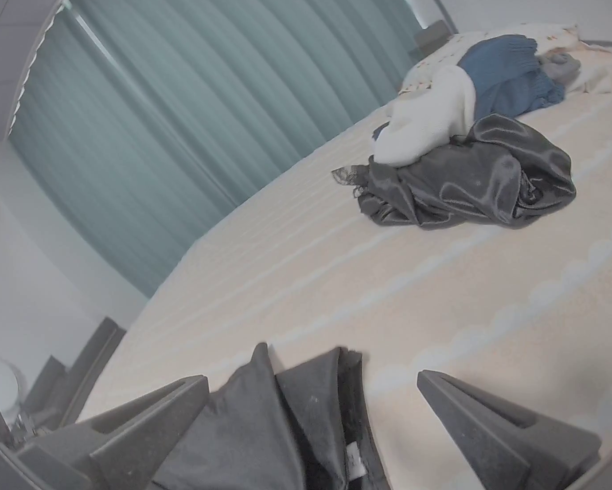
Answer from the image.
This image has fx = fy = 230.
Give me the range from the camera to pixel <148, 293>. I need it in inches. 88.9in
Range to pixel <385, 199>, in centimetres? 25.3cm
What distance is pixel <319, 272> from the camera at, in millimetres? 280mm
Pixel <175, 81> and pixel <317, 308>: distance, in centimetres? 175.2cm
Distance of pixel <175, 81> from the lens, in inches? 48.0in
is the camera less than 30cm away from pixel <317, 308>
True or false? True
